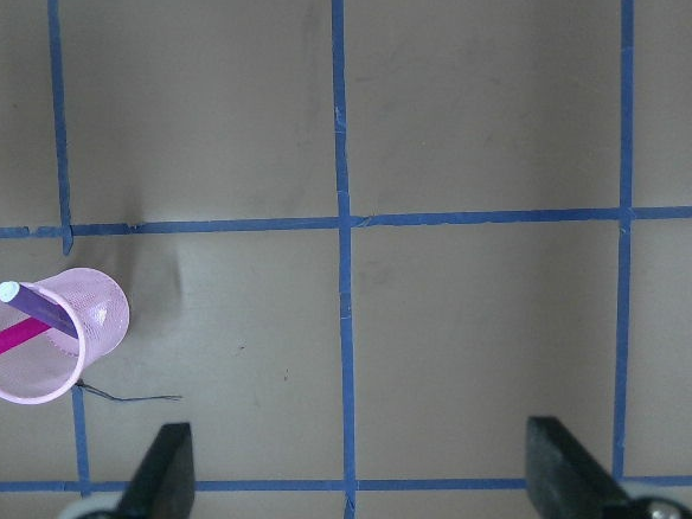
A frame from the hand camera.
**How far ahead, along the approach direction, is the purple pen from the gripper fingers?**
8.7 in

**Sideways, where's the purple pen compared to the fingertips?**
8.6 in to the left

